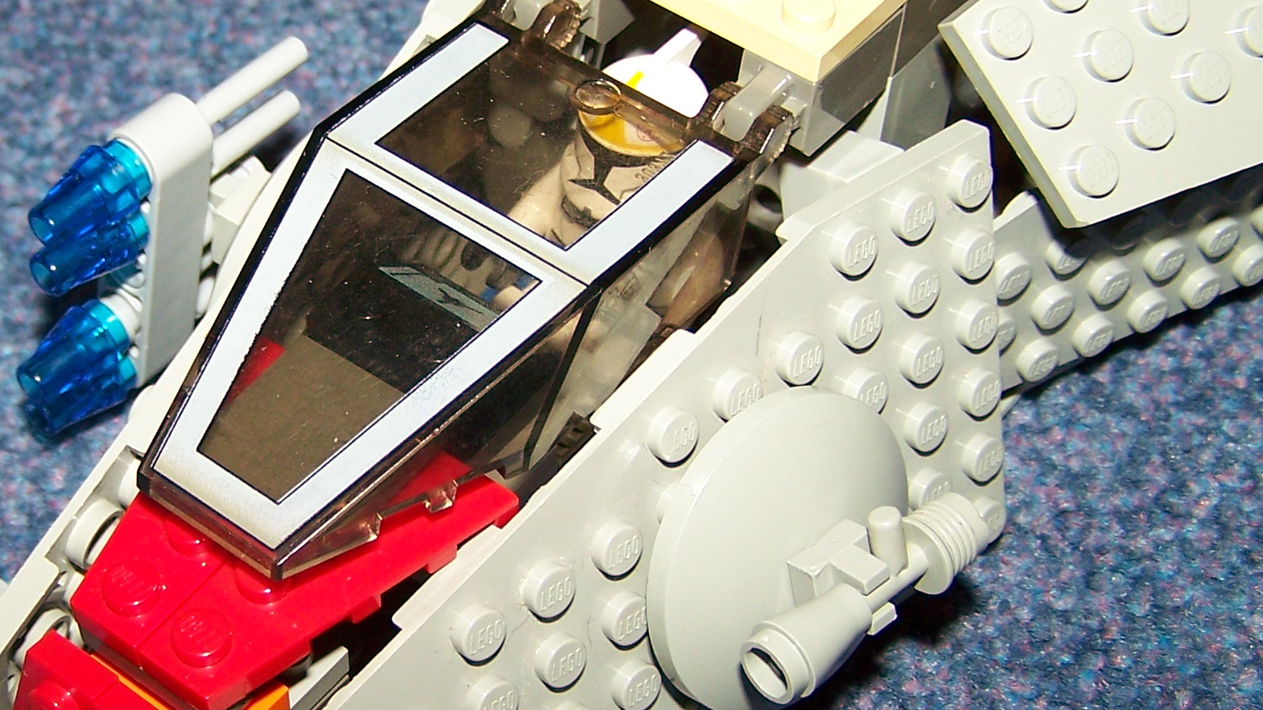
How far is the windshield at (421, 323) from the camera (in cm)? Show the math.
Edge pixels: (572, 4), (248, 562)
Actual span ≈ 5.8 cm
Span in the image = √((572 − 248)² + (562 − 4)²) = 645 px
Focal length ≈ 2440 px
Distance = focal length × actual span / span in the image = 2440 × 5.8 / 645 = 21.9 cm
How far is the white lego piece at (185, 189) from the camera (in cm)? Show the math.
Edge pixels: (301, 43), (138, 384)
Actual span ≈ 4.1 cm
Span in the image = √((301 − 138)² + (384 − 43)²) = 378 px
Distance = focal length × actual span / span in the image = 2440 × 4.1 / 378 = 26.5 cm
